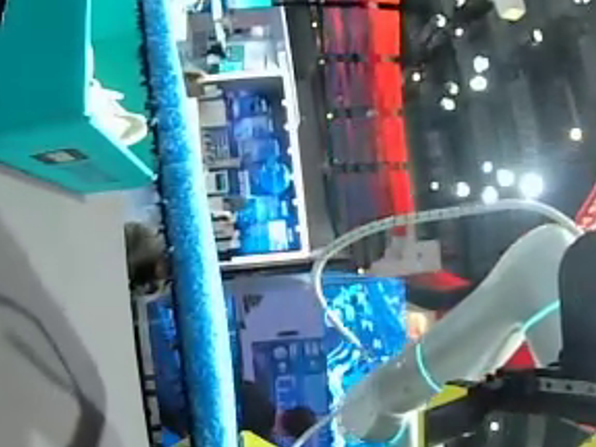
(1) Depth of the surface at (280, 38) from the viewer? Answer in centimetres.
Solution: around 682 centimetres
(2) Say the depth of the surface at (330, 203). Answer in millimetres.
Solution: around 6718 millimetres
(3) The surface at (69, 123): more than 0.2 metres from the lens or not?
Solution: yes
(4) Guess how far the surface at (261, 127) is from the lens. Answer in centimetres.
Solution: around 677 centimetres
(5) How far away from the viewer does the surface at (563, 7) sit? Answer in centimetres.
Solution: around 393 centimetres
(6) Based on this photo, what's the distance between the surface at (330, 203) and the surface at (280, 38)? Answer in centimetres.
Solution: around 287 centimetres
